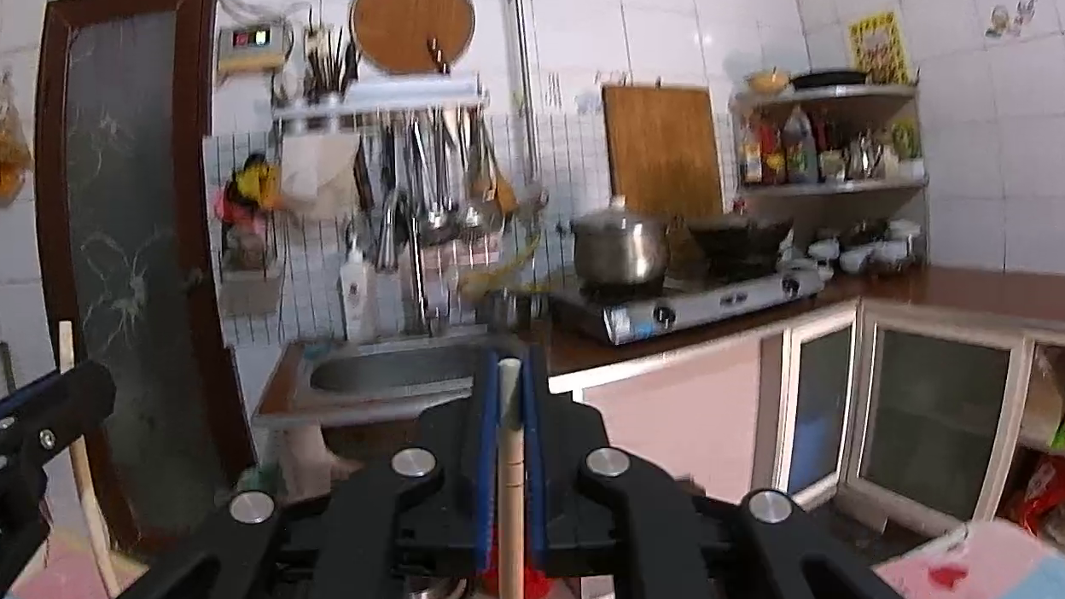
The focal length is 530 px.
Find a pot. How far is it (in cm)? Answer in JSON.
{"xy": [620, 246], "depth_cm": 122.1}
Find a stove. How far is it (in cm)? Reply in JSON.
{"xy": [611, 316], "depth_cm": 110.2}
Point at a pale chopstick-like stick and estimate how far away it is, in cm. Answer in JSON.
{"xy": [511, 473], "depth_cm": 11.3}
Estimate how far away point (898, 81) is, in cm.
151.1
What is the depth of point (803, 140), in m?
1.643
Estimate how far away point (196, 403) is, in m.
1.304
